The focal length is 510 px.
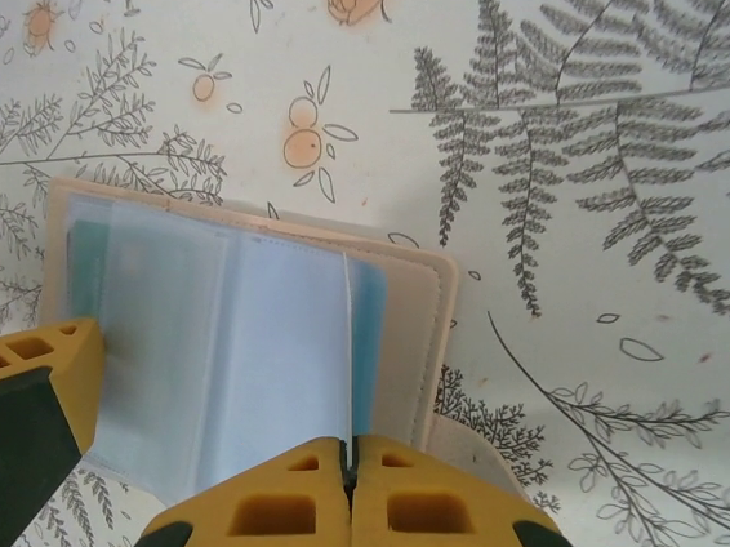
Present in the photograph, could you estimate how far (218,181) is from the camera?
0.160 meters

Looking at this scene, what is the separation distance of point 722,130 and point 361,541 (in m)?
0.103

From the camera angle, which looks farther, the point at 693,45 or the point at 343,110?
the point at 343,110

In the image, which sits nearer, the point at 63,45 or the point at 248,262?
the point at 248,262

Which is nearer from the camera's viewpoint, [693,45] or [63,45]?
[693,45]

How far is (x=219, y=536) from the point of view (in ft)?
0.196

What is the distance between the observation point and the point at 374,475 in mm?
75

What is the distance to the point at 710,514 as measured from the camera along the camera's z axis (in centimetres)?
10.9

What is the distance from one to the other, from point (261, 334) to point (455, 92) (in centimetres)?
8.7

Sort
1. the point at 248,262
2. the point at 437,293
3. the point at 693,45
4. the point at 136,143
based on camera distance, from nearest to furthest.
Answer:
the point at 693,45 < the point at 437,293 < the point at 248,262 < the point at 136,143

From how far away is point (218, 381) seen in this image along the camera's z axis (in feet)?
0.531

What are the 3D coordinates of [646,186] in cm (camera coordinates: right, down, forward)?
(6.0, -1.8, 11.0)

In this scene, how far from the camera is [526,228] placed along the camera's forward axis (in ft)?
0.397

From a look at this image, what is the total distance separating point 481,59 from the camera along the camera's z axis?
12.2 cm

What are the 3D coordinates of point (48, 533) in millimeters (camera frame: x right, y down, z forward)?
(-142, 117, 220)

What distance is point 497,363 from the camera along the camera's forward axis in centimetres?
12.6

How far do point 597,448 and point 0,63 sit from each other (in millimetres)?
259

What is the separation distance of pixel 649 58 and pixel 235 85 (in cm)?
11.0

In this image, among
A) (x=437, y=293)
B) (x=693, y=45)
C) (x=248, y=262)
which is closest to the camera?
(x=693, y=45)

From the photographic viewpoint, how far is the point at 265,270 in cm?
15.1

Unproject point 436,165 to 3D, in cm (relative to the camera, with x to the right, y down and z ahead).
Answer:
(1.8, -2.7, 12.9)

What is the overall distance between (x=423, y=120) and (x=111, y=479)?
18.0 cm

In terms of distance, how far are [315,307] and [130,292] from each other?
0.075 metres
